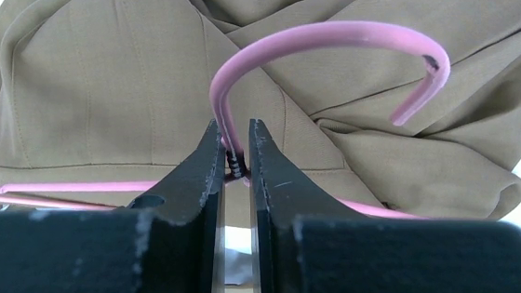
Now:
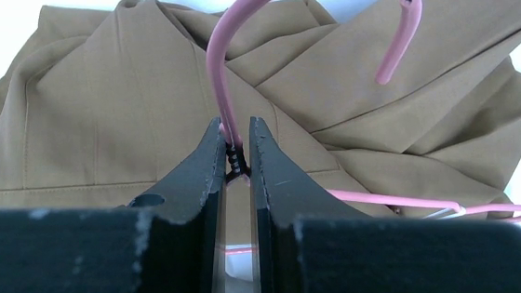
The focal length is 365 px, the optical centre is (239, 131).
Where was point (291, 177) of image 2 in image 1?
on the gripper
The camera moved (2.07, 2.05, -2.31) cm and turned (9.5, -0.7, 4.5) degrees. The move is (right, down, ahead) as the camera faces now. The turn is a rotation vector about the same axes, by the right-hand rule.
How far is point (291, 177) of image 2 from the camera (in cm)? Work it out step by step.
Same point in image 1: it moves with the camera, so can't triangulate
Estimated depth ≈ 9.1 cm
